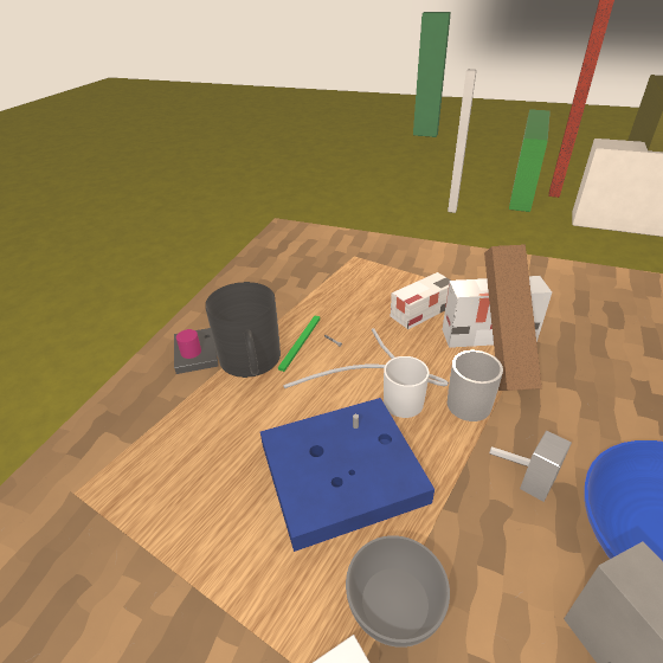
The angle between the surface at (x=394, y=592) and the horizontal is 0°.
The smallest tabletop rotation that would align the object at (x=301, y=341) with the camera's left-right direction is 68°.
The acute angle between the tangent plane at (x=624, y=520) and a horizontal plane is 5°.
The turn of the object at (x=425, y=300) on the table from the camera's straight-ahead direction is 56°.
